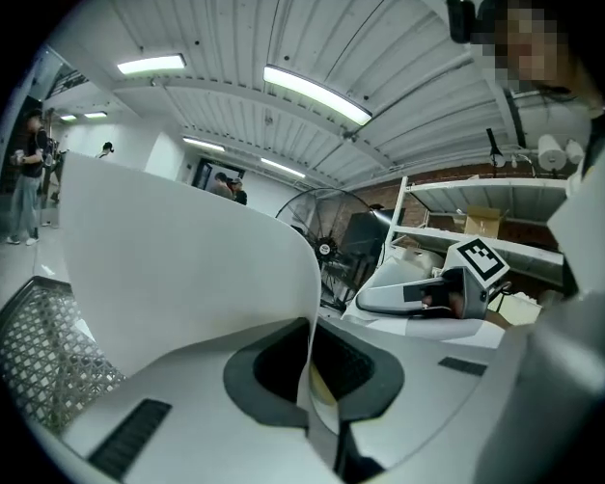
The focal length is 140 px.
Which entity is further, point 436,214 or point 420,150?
point 420,150

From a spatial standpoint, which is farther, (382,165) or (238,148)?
(238,148)

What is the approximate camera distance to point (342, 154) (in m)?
2.834

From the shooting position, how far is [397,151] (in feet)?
6.711

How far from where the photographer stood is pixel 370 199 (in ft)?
9.467

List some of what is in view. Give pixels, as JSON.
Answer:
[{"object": "tablecloth", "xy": [188, 277]}]

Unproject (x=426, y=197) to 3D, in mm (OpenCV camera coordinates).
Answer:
(1280, -475, 1195)

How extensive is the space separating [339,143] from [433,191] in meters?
2.105

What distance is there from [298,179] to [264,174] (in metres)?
1.246

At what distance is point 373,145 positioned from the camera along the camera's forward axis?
7.053ft

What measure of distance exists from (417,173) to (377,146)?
843 millimetres

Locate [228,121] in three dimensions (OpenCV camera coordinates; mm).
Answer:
(-1672, -2708, 2540)

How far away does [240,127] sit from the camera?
2754 millimetres

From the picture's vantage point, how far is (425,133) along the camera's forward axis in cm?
138.1

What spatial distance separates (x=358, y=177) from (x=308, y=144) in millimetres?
1498

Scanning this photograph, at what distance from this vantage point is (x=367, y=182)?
9.378 ft

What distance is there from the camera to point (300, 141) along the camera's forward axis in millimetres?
2817

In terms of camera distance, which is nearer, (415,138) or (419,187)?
(419,187)
